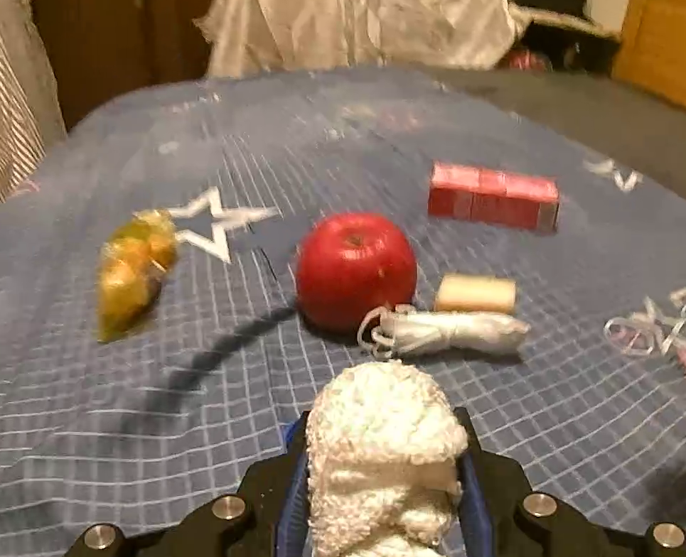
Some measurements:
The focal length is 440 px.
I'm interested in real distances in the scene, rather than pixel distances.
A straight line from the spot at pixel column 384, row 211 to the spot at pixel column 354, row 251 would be 16.6 centimetres long.
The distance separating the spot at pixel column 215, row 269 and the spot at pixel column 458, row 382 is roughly 20.0 centimetres.
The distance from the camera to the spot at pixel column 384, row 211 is 40.4 centimetres.
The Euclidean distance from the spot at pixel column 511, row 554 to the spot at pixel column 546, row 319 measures 23.7 centimetres.
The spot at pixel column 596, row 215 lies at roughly 41.1 centimetres from the camera.
